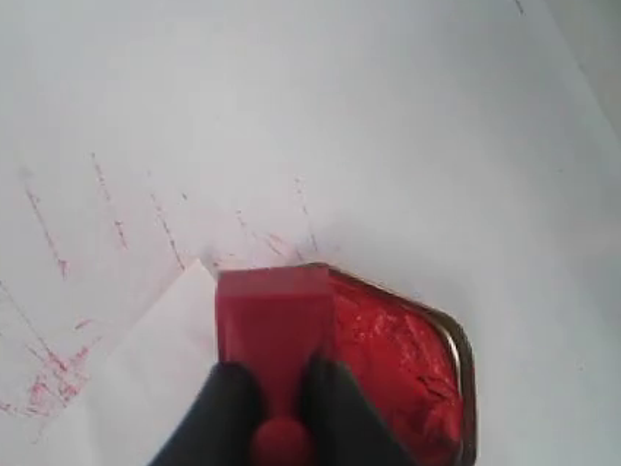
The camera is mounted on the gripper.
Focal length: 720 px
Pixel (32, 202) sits 261 mm from the camera.
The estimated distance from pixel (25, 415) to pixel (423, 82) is 332 mm.
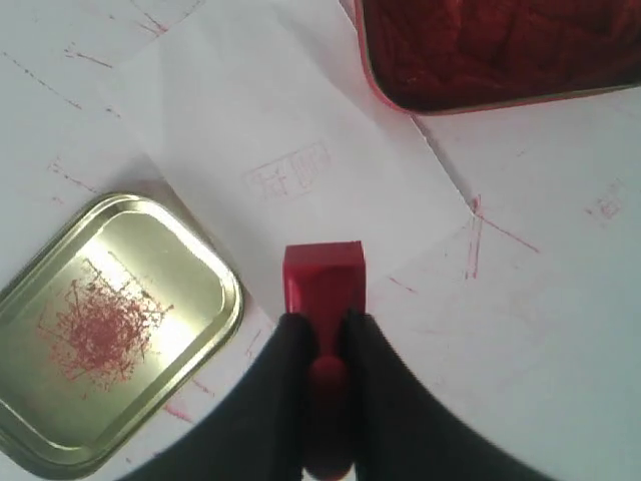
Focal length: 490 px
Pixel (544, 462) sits 247 mm from the camera.
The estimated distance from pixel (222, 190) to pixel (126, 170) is 43 mm.
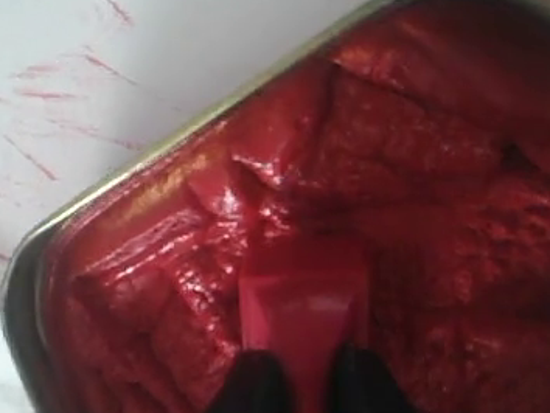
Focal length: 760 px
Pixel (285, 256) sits 123 mm from the camera.
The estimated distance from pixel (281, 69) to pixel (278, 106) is 16 mm.
